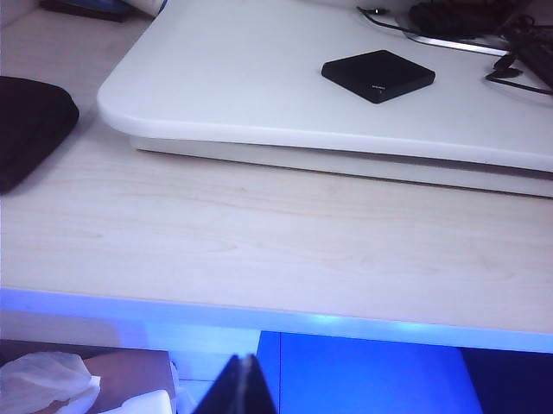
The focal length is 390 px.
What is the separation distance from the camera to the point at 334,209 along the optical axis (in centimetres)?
34.9

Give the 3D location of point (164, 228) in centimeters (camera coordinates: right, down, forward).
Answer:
(-9.2, 1.6, 30.2)

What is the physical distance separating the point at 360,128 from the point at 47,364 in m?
0.490

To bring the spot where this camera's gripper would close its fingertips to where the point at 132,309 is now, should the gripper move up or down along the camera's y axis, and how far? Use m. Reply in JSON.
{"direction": "down", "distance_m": 0.028}

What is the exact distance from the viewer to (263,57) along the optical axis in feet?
1.434

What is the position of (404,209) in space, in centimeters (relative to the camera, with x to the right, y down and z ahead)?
(11.2, 0.1, 36.4)

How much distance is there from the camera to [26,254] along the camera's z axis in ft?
0.874

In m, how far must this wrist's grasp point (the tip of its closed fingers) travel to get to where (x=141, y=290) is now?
0.186

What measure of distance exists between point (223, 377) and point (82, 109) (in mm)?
400

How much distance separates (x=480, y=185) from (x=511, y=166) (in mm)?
33

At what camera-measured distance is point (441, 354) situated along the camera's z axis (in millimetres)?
1117

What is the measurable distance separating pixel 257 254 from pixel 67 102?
24.3 cm

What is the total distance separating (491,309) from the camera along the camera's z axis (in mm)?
294

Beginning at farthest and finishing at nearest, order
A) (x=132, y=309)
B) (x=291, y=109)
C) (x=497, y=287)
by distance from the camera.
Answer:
(x=291, y=109)
(x=497, y=287)
(x=132, y=309)

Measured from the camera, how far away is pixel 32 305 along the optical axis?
0.252m

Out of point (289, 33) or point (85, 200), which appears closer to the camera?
point (85, 200)

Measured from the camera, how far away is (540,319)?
0.963 ft

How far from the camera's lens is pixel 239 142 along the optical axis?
1.132 feet

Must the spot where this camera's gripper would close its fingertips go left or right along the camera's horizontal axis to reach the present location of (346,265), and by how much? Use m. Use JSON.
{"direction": "right", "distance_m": 0.058}

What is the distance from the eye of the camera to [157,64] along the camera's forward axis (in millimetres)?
382

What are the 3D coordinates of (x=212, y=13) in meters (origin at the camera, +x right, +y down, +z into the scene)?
(-0.095, -0.257, 0.520)

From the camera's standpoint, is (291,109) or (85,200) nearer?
(85,200)

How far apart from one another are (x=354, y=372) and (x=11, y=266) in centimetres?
94.5

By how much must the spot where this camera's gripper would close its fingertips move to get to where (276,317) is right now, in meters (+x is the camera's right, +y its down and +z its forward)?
(0.004, 0.037, 0.171)

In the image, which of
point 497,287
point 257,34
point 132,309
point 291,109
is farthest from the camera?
point 257,34

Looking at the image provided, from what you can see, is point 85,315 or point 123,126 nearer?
point 85,315

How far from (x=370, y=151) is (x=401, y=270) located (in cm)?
11.1
